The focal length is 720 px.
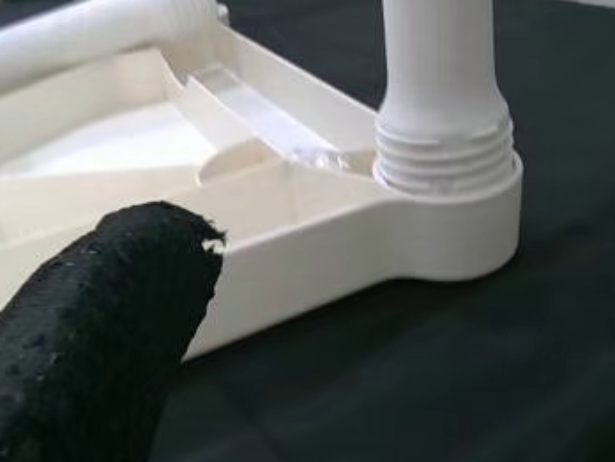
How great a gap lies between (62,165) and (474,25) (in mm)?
251

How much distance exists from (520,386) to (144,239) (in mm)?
153

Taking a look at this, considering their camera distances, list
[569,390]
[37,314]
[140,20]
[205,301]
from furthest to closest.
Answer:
1. [140,20]
2. [569,390]
3. [205,301]
4. [37,314]

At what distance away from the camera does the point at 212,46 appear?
18.75 inches

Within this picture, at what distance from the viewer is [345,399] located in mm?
212

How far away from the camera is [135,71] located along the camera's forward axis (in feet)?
1.415

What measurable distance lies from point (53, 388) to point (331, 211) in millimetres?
181

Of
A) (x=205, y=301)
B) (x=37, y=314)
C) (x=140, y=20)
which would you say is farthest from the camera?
(x=140, y=20)

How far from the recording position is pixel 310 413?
0.209 m

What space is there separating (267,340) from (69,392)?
0.172 m

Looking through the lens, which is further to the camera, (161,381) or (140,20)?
(140,20)

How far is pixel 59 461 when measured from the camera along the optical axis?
65 mm

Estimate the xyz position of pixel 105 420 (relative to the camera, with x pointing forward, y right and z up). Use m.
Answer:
(0.072, -0.019, -0.018)

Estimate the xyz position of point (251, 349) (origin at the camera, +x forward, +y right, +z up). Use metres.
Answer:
(0.233, -0.018, -0.037)

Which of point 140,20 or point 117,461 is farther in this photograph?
point 140,20

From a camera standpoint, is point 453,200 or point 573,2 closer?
point 453,200

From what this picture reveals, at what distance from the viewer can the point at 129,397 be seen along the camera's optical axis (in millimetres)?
78

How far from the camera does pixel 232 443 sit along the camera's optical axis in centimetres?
20.4

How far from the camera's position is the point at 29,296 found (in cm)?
7.4

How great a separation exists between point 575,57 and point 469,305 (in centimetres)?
25.5

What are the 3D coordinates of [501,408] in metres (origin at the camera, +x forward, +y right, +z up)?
(0.202, 0.054, -0.049)

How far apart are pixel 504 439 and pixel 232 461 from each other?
0.073 m

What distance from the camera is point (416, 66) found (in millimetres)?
220
